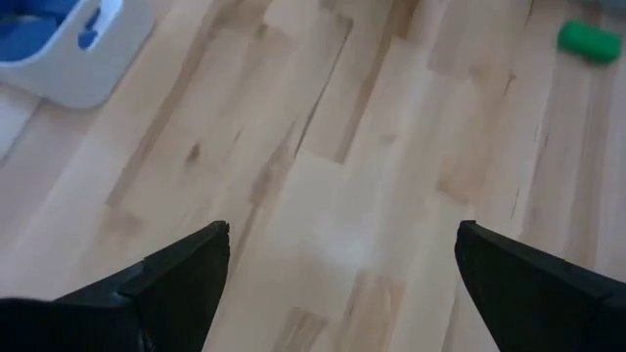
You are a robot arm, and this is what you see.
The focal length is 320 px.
Prompt: Which side of the green block seen at (x=585, y=40), right or left from the camera's view, is farther from the blue block seen at (x=24, y=35) for a hand to reach in? Format: JSON
Response: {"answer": "right"}

Prompt: Left or right: which direction should I push the white plastic bin seen at (x=72, y=74) to close its gap with the photo's centre line? Format: JSON
Response: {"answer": "right"}

Prompt: Which side border of the image, right or left, has more space between it and the green block seen at (x=585, y=40)? Format: JSON
Response: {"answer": "left"}

